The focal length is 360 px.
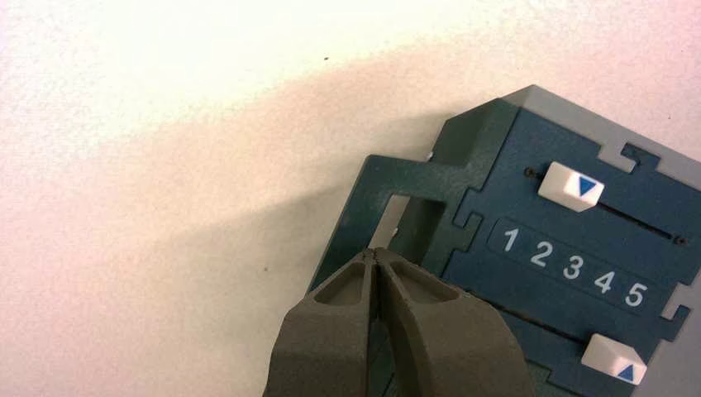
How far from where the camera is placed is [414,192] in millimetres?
145

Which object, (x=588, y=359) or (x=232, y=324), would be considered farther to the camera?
(x=232, y=324)

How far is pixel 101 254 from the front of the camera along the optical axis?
231 millimetres

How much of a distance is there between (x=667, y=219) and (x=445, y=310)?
125mm

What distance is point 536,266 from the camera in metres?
0.14

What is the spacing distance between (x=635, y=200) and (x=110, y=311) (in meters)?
0.30

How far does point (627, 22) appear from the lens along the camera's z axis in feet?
0.72

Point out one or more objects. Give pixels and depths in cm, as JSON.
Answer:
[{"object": "bottom slider", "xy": [612, 361], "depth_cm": 13.8}]

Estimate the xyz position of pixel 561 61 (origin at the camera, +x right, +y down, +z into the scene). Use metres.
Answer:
(0.133, -0.087, 0.223)

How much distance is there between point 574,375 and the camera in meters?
0.15

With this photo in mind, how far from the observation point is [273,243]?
9.14 inches

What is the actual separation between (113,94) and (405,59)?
0.18 metres

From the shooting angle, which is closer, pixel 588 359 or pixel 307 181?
pixel 588 359

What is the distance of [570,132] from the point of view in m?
0.14

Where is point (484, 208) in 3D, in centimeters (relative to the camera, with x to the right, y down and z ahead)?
(5.4, 0.4, 14.2)

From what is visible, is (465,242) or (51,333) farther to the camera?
(51,333)

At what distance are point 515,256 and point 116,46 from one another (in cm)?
25.1

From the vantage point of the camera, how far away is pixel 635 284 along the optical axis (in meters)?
0.15
